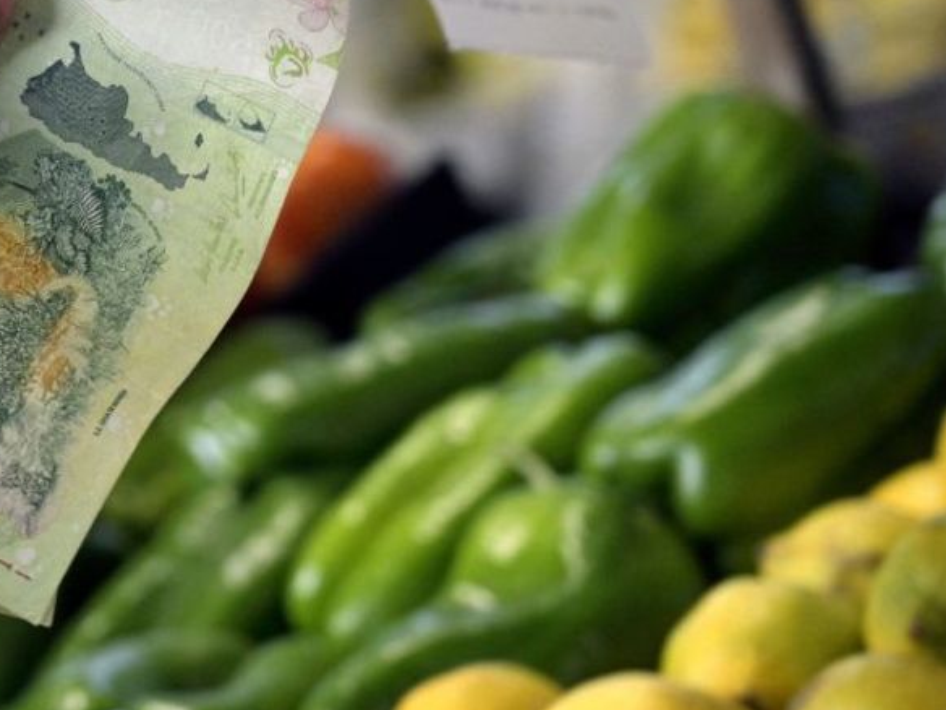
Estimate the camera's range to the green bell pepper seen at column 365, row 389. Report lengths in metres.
0.826
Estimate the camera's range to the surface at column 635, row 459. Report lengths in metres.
0.725
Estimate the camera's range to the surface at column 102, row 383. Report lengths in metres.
0.528
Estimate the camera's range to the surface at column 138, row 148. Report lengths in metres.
0.527
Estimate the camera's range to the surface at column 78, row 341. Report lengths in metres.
0.529
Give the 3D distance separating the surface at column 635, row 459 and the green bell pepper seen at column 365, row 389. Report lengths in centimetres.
11.6
